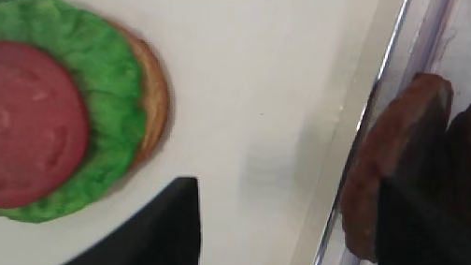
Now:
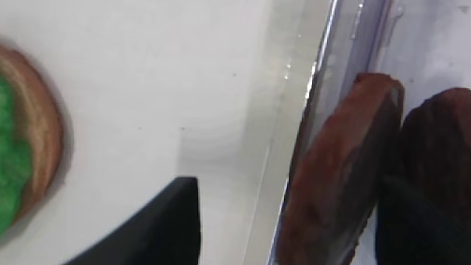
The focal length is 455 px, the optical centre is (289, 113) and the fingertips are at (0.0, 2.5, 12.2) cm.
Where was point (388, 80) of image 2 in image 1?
[440, 80]
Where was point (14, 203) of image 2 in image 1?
[128, 157]
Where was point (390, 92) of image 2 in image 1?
[441, 93]
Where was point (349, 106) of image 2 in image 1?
[408, 94]
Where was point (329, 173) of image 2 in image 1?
[391, 140]
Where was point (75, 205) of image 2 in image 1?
[168, 169]
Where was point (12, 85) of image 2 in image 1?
[139, 64]
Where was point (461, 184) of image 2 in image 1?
out of view
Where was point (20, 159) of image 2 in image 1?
[137, 122]
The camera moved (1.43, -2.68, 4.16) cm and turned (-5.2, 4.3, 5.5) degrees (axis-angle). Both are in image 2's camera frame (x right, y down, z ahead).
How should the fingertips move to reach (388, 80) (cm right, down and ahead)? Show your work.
Match in image 1: (440, 80)
Lens distortion: small
With the camera's turn undone = (440, 80) rotated by (5.2, -4.3, -5.5) degrees = (399, 27)
Shift in y = 27 - 80 = -53 px
Pixels from centre = 27 - 113 = -86 px
Depth = (focal length × move down - pixels from centre × move ahead) / shift = (455 × (-2.68) - (-86) × 4.16) / (-53) = (-1219.4 - (-357.76)) / (-53) = -861.64 / (-53) = 16.3 cm
Right of the camera = (x - centre x) × depth / focal length = (388 - 289) × 16.3 / 455 = 3.5 cm
Down from the camera = (y - centre y) × depth / focal length = (80 - 113) × 16.3 / 455 = -1.2 cm
From the fingertips = (right, down, depth) - fingertips = (3.5, -1.2, 16.3) - (0.0, 2.5, 12.2) = (3.5, -3.7, 4.1) cm
Between the fingers? no
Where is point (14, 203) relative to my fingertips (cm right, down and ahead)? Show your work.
Match in image 1: (128, 157)
Lens distortion: small
With the camera's turn undone = (128, 157) rotated by (5.2, -4.3, -5.5) degrees = (93, 134)
Shift in x = 93 - 14 = 79 px
Pixels from centre = 93 - 289 = -196 px
Depth = (focal length × move right - pixels from centre × move ahead) / shift = (455 × 1.43 - (-196) × 4.16) / 79 = (650.65 - (-815.36)) / 79 = 1466.01 / 79 = 18.6 cm
Right of the camera = (x - centre x) × depth / focal length = (14 - 289) × 18.6 / 455 = -11.2 cm
Down from the camera = (y - centre y) × depth / focal length = (203 - 113) × 18.6 / 455 = 3.7 cm
From the fingertips = (right, down, depth) - fingertips = (-11.2, 3.7, 18.6) - (0.0, 2.5, 12.2) = (-11.2, 1.2, 6.4) cm
Between the fingers? no
